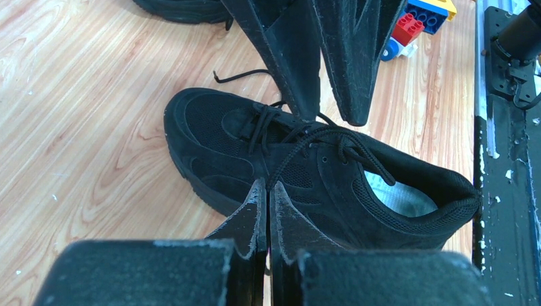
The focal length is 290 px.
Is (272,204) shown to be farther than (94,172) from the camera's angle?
No

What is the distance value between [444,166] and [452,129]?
0.200 ft

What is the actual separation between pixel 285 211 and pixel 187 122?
17.9 cm

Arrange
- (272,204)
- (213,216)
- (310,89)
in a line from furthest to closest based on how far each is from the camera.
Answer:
(213,216) > (310,89) > (272,204)

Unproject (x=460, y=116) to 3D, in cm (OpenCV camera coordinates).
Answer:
(25.6, -4.9, 38.9)

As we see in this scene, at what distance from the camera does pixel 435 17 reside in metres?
0.434

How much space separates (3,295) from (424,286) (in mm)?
319

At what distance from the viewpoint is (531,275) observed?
0.997ft

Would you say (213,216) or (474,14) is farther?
(474,14)

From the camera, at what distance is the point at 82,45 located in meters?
0.345

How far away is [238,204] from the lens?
0.255 metres

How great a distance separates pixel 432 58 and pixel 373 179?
272mm

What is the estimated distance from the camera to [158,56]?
35.6 cm

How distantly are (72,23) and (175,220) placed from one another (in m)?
0.284

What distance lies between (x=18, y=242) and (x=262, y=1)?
288 mm

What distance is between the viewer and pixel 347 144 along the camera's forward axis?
21.3cm

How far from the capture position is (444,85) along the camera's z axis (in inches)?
16.09

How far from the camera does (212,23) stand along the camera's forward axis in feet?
1.279

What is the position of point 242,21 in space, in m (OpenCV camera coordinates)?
(-0.011, -0.050, 0.111)

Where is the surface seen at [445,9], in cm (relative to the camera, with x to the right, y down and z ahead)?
(26.3, -21.5, 43.2)

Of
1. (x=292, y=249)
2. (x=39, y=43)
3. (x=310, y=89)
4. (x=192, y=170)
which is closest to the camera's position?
(x=292, y=249)

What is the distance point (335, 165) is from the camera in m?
0.216

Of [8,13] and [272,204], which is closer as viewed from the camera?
[272,204]
